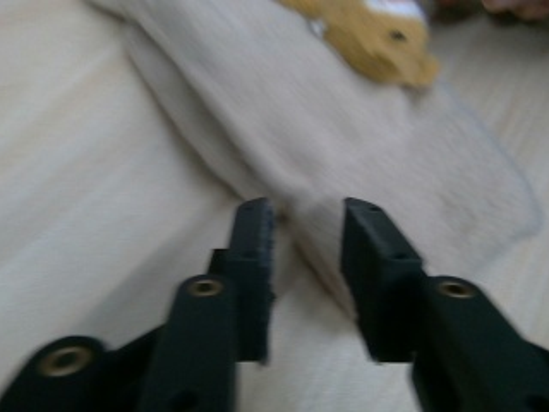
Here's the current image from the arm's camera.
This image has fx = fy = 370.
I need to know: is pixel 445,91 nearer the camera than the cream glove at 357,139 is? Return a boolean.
false
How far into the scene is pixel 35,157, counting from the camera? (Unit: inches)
approximately 5.2 inches
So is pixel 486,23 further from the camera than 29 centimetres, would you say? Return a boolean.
false
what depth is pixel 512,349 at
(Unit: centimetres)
approximately 5.5 centimetres
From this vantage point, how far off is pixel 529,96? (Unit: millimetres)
approximately 199 millimetres
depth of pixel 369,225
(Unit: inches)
approximately 3.5 inches
